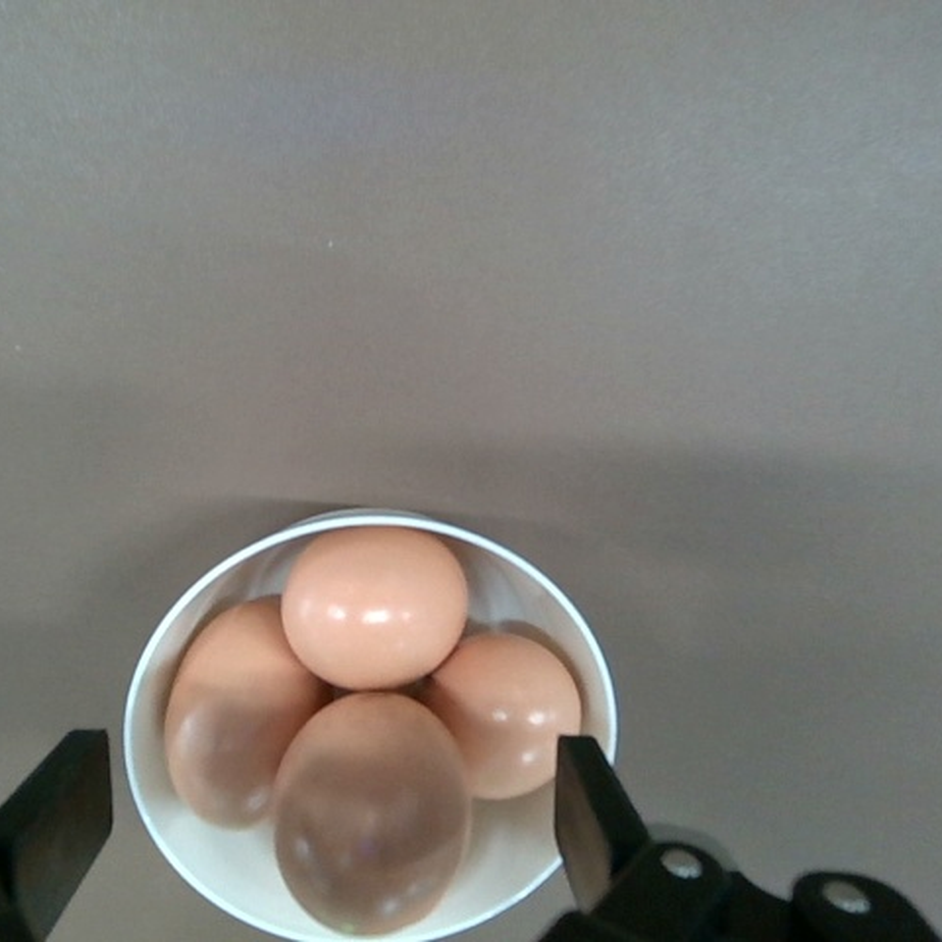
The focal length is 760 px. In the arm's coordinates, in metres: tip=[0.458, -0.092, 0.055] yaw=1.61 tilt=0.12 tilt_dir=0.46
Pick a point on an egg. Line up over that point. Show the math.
Egg: at (373, 803)
Where the gripper would land: (339, 750)
Offset right in the image ~ 0.007 m
Offset up in the image ~ -0.006 m
Image right, in the arm's axes = (cos(yaw), sin(yaw)) = (cos(1.61), sin(1.61)) = (-0.039, 0.999)
Image up, in the arm's axes = (-sin(yaw), cos(yaw)) = (-0.999, -0.039)
Move = offset right * image right + offset up * image up = 0.007 * (-0.039, 0.999) + (-0.006) * (-0.999, -0.039) = (0.006, 0.007) m
New position = tip + move = (0.458, -0.092) + (0.006, 0.007) = (0.464, -0.085) m
Distance to move = sqrt(0.006**2 + 0.007**2) = 0.009 m
Already lined up (within 0.02 m)? 0.009 < 0.02, so yes
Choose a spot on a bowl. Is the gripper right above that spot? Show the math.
Bowl: at (230, 868)
Where the gripper would land: (339, 750)
Offset right in the image ~ -0.030 m
Offset up in the image ~ -0.048 m
Image right, in the arm's axes = (cos(yaw), sin(yaw)) = (cos(1.61), sin(1.61)) = (-0.039, 0.999)
Image up, in the arm's axes = (-sin(yaw), cos(yaw)) = (-0.999, -0.039)
Move = offset right * image right + offset up * image up = -0.030 * (-0.039, 0.999) + (-0.048) * (-0.999, -0.039) = (0.049, -0.028) m
New position = tip + move = (0.458, -0.092) + (0.049, -0.028) = (0.507, -0.120) m
Distance to move = sqrt(0.049**2 + (-0.028)**2) = 0.056 m
Lined up (within 0.02 m)? 0.056 >= 0.02, so no
